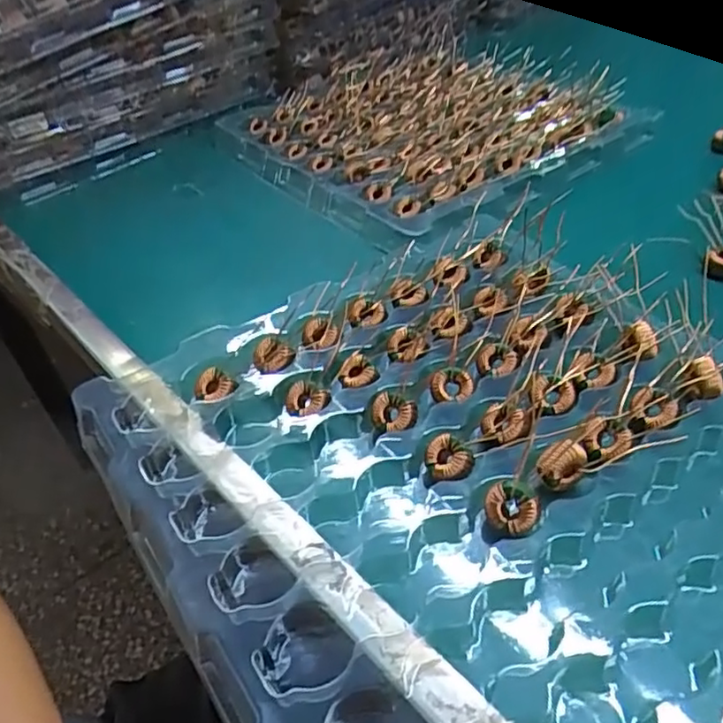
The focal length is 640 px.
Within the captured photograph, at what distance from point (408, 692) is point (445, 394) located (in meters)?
0.142

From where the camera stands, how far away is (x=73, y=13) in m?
0.520

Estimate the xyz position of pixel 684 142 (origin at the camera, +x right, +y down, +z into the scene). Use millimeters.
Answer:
(268, -181, 527)

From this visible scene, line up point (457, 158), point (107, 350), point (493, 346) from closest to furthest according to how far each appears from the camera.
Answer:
point (493, 346)
point (107, 350)
point (457, 158)

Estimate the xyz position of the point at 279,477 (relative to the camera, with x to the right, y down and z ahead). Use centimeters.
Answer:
(-3.9, 5.6, 30.5)

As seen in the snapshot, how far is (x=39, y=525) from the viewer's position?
3.767ft

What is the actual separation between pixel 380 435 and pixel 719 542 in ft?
0.492

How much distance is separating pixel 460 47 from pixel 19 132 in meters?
0.443

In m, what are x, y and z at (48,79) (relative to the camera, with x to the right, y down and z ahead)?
(-0.256, -0.231, 0.520)

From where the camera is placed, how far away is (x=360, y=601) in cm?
25.4

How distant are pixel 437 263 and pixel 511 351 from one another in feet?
0.286

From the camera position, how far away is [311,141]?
58.5 centimetres

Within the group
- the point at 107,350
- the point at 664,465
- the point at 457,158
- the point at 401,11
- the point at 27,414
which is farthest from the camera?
the point at 27,414

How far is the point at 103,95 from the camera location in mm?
580

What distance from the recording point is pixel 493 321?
0.359 m

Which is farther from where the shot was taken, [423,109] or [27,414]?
[27,414]

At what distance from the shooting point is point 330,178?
1.676 feet

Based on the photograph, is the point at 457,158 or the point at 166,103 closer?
the point at 457,158

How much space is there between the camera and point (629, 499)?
0.888 ft

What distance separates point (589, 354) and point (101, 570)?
3.342ft

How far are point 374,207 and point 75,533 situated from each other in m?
0.948

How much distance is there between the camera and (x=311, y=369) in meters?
0.339

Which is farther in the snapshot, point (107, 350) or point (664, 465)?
point (107, 350)
